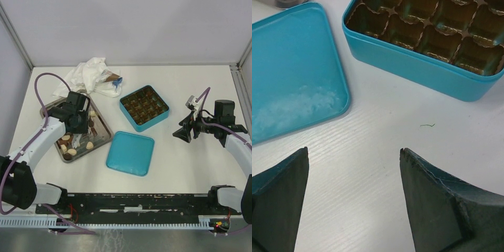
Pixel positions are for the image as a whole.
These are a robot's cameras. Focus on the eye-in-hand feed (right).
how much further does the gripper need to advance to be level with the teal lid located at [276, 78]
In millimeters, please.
Still 177mm.

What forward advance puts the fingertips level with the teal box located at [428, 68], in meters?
The teal box located at [428, 68]: 0.119m.

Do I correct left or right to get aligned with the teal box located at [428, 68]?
Right.

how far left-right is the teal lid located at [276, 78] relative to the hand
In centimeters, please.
Roughly 11.2cm to the left.

